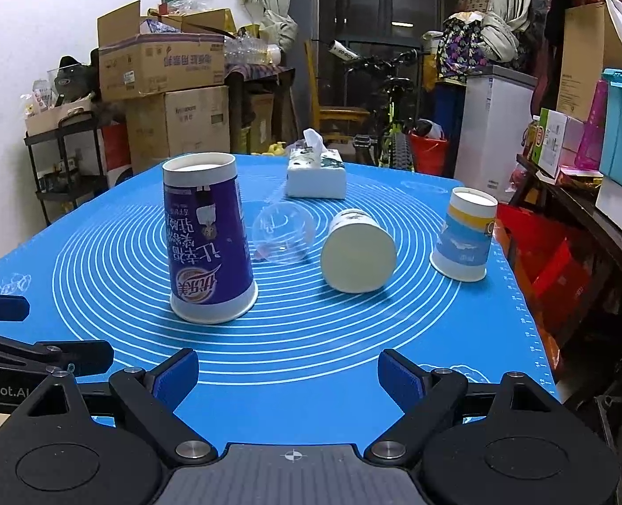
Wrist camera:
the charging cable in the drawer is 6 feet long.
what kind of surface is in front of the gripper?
it's a blue mat printed with white curved lines.

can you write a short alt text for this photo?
a robot gripper faces a few paper cups and a tissue box on a blue mat in a cluttered room.

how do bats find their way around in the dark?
most bats use echolocation, making calls and listening for the echoes.

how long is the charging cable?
6 feet

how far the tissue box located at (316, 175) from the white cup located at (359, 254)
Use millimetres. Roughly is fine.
Around 238 mm.

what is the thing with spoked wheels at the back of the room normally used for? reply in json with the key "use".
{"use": "riding from place to place"}

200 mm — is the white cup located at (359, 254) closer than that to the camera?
No.

